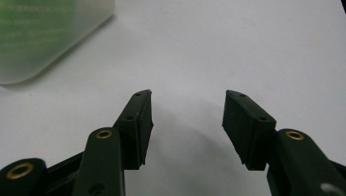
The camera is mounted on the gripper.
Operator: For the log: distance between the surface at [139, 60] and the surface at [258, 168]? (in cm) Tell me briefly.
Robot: The distance from the surface at [139, 60] to the surface at [258, 168] is 12.0 centimeters.
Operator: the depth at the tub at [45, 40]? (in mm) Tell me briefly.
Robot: The depth of the tub at [45, 40] is 121 millimeters.
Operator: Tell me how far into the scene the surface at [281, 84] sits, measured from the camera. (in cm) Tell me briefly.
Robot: The camera sees the surface at [281, 84] at a depth of 15.5 centimeters.
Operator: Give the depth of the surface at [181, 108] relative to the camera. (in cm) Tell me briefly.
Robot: The surface at [181, 108] is at a depth of 13.0 centimeters.
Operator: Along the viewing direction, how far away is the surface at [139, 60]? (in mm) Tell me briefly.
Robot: The depth of the surface at [139, 60] is 154 millimeters.
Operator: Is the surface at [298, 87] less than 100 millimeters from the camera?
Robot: no
